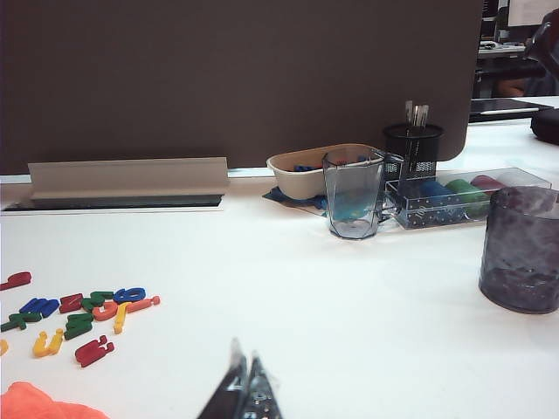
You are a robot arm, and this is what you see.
In 3D, how far are the fingertips from the letter magnets?
Answer:
Distance is 35.1 centimetres.
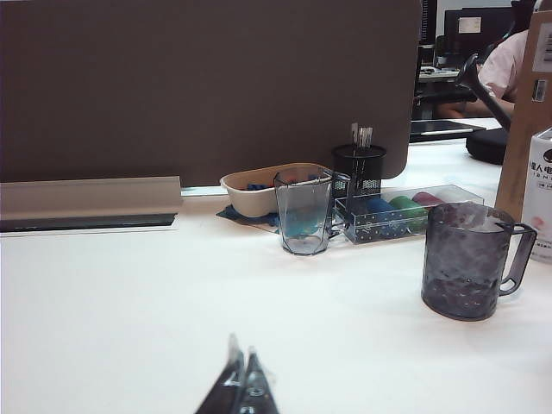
In 3D, how far are the fingertips from the dark mug?
Answer:
Distance is 32.8 centimetres.
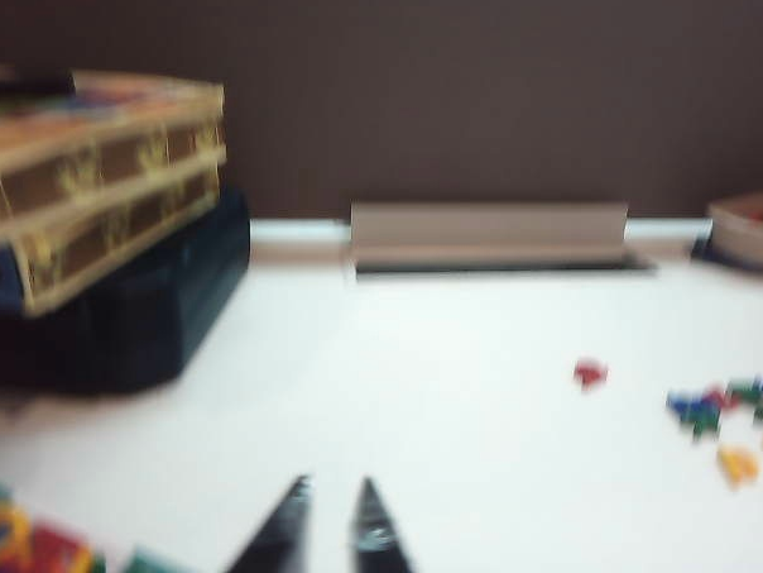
In 3D, how far are the fingertips from the dark blue case at column 128, row 309?
Answer:
Distance is 35.5 centimetres.
